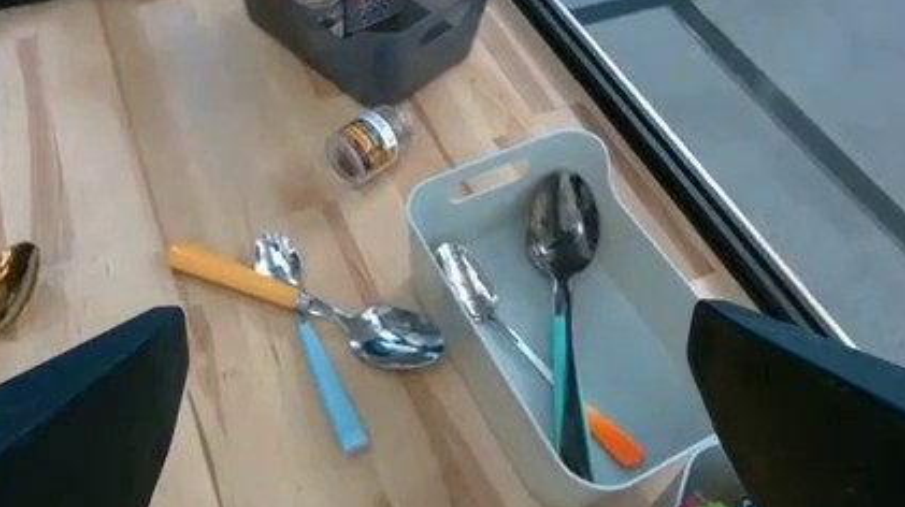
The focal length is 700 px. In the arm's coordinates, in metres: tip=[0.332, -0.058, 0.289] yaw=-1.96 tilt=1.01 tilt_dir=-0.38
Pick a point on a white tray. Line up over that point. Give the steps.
White tray: at (650, 377)
Spot straight below the gripper: below the picture
Error right in the picture ≈ 0.142 m
Error up in the picture ≈ 0.133 m
Picture right, in the arm's axes = (cos(yaw), sin(yaw)) = (cos(-1.96), sin(-1.96)) = (-0.379, -0.925)
Picture up, in the arm's axes = (-sin(yaw), cos(yaw)) = (0.925, -0.379)
Move = error right × picture right + error up × picture up = 0.142 × (-0.379, -0.925) + 0.133 × (0.925, -0.379) = (0.069, -0.182) m
Goal = tip + move = (0.332, -0.058) + (0.069, -0.182) = (0.401, -0.240) m
Length of the move = √(0.069² + (-0.182)²) = 0.195 m
Already lined up (within 0.02 m)? 0.195 ≥ 0.02, so no
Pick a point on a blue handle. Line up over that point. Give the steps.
Blue handle: at (334, 392)
Spot straight below the gripper: below the picture
Error right in the picture ≈ -0.049 m
Error up in the picture ≈ 0.116 m
Picture right, in the arm's axes = (cos(yaw), sin(yaw)) = (cos(-1.96), sin(-1.96)) = (-0.379, -0.925)
Picture up, in the arm's axes = (-sin(yaw), cos(yaw)) = (0.925, -0.379)
Move = error right × picture right + error up × picture up = -0.049 × (-0.379, -0.925) + 0.116 × (0.925, -0.379) = (0.126, 0.001) m
Goal = tip + move = (0.332, -0.058) + (0.126, 0.001) = (0.458, -0.057) m
Length of the move = √(0.126² + 0.001²) = 0.126 m
Already lined up (within 0.02 m)? 0.126 ≥ 0.02, so no
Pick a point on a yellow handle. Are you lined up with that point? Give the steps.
Yellow handle: at (233, 271)
Spot straight below the gripper: below the picture
Error right in the picture ≈ -0.116 m
Error up in the picture ≈ 0.193 m
Picture right, in the arm's axes = (cos(yaw), sin(yaw)) = (cos(-1.96), sin(-1.96)) = (-0.379, -0.925)
Picture up, in the arm's axes = (-sin(yaw), cos(yaw)) = (0.925, -0.379)
Move = error right × picture right + error up × picture up = -0.116 × (-0.379, -0.925) + 0.193 × (0.925, -0.379) = (0.222, 0.034) m
Goal = tip + move = (0.332, -0.058) + (0.222, 0.034) = (0.554, -0.024) m
Length of the move = √(0.222² + 0.034²) = 0.225 m
Lined up (within 0.02 m)? 0.225 ≥ 0.02, so no
